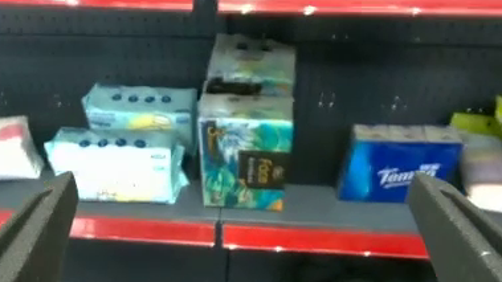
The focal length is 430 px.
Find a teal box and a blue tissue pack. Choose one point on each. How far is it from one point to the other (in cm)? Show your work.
Teal box: pixel (244, 122), depth: about 59.5 cm
Blue tissue pack: pixel (396, 151), depth: about 65.3 cm
Offset in the image plane: about 23.7 cm
Depth offset = 65.3 - 59.5 = 5.8 cm
Distance = sqrt(offset in the image plane^2 + depth offset^2) = sqrt(23.7^2 + 5.8^2) = 24.4 cm
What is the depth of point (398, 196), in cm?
72.6
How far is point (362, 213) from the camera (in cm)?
72.8
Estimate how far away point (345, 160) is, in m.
0.713
